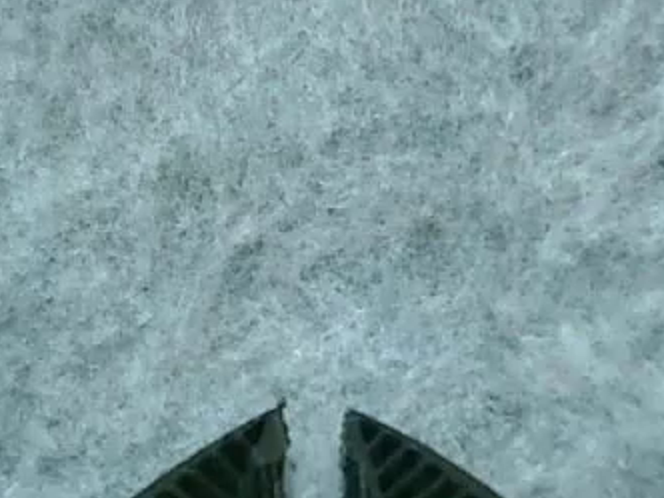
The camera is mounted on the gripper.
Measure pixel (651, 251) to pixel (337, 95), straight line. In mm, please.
Around 52 mm
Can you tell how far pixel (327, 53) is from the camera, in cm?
Around 14.1 cm
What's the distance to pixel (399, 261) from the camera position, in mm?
Around 135 mm
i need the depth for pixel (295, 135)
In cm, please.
Around 14.2 cm
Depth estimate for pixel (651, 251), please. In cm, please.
Around 12.6 cm
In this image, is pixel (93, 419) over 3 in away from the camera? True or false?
True
